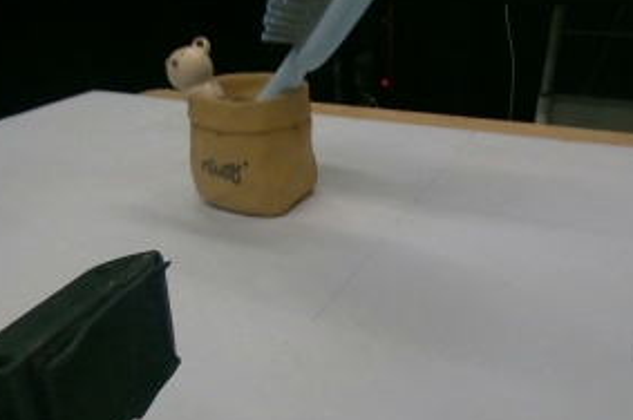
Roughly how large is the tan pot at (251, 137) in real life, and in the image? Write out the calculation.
True span ~ 7.7 cm
Opposite edges: (190, 147), (308, 142)
Span in pixels = sqrt((308 - 190)**2 + (147 - 142)**2) = 118 px
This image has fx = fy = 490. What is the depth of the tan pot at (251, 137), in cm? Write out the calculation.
Distance = focal length * true span / span in pixels = 490 * 7.7 / 118 = 32.0 cm
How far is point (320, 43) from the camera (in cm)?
24.5
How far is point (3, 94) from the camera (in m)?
1.163
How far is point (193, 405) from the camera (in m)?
0.191
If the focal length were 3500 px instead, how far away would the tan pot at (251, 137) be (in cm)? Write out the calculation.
Distance = focal length * true span / span in pixels = 3500 * 7.7 / 118 = 228.4 cm
